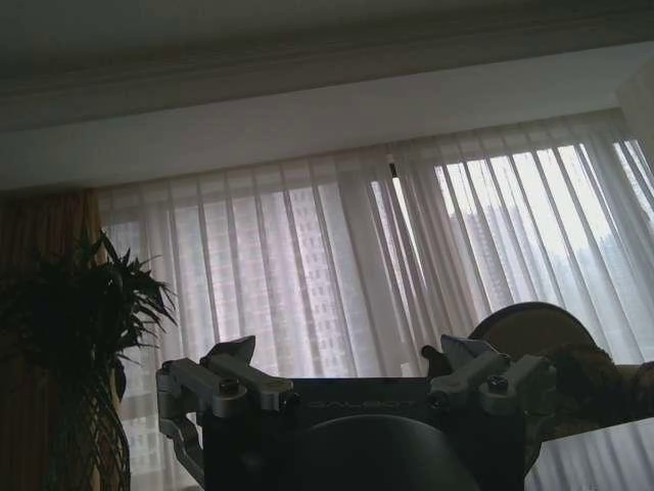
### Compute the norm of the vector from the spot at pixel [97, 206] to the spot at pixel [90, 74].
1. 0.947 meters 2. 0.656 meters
1

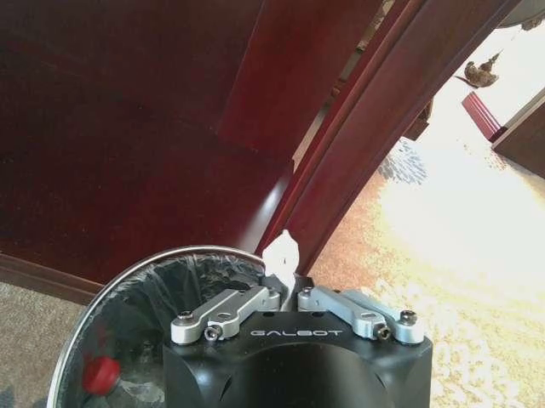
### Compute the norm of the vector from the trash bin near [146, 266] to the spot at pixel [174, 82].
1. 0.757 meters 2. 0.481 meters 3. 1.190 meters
2

